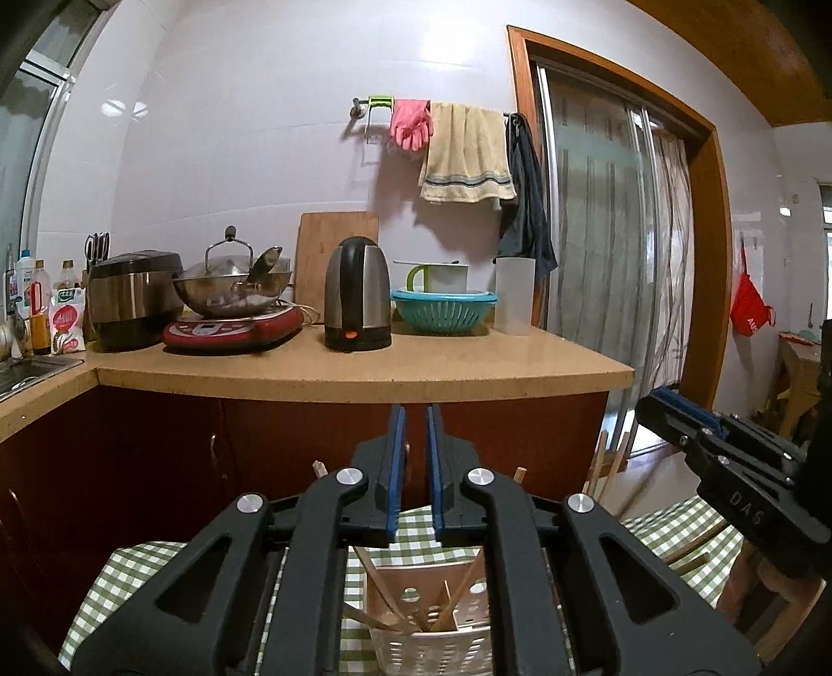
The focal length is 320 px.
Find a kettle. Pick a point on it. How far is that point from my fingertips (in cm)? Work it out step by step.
Where the fingertips would meet: at (414, 419), depth ≈ 13.1 cm
Kettle: at (358, 293), depth ≈ 61.5 cm
Forward = object depth - fingertip depth = 61.5 - 13.1 = 48.4 cm
Right of the fingertips ≈ -11.1 cm
Down from the fingertips ≈ -11.8 cm
Distance = √(forward² + right² + down²) = √(48.4² + (-11.1)² + (-11.8)²) = 51.0 cm
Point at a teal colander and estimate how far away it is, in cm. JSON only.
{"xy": [444, 310], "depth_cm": 77.8}
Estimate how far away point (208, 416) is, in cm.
48.0
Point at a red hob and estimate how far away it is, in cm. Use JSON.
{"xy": [234, 330], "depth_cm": 57.7}
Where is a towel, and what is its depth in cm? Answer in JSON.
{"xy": [466, 157], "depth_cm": 88.5}
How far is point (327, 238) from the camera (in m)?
0.944
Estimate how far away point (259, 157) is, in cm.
89.2
